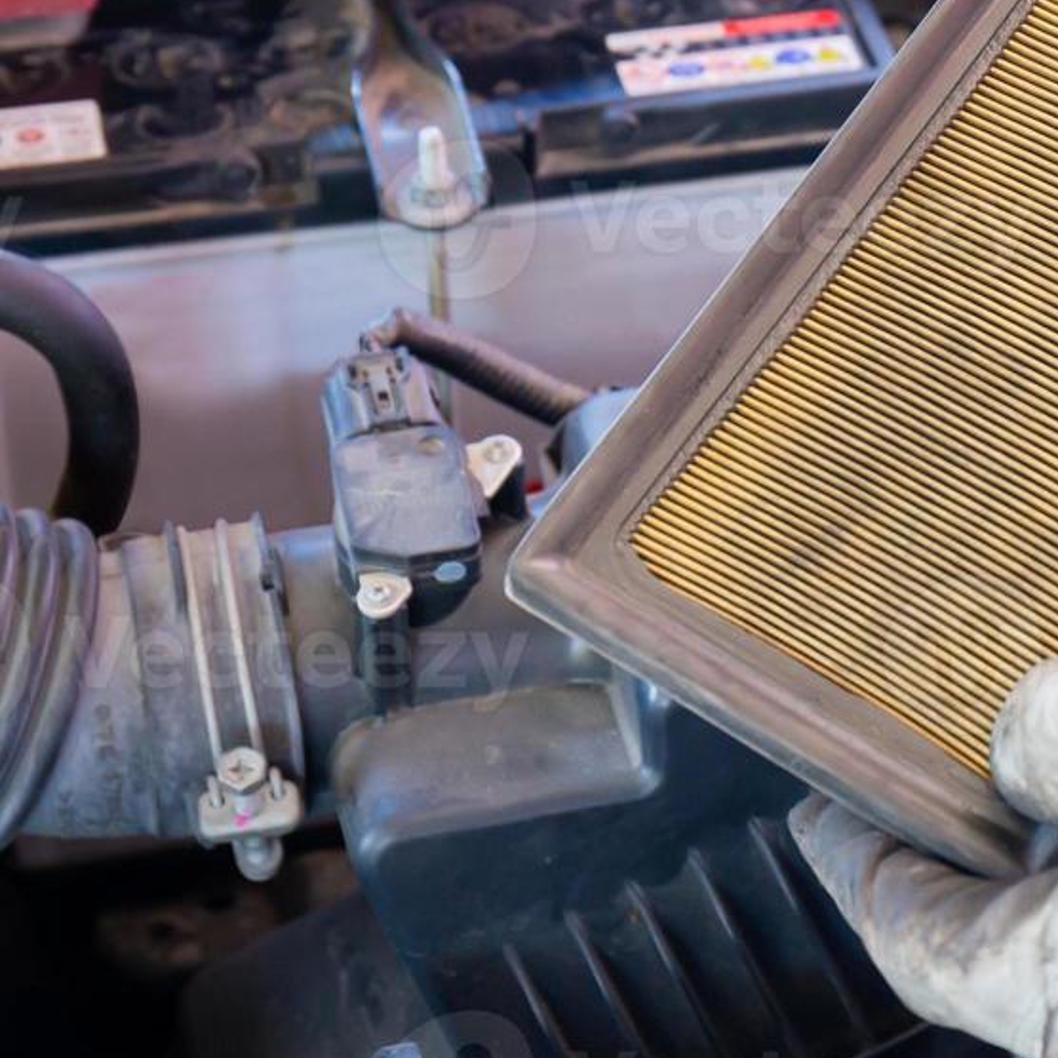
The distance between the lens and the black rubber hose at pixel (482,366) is 89.8 centimeters.
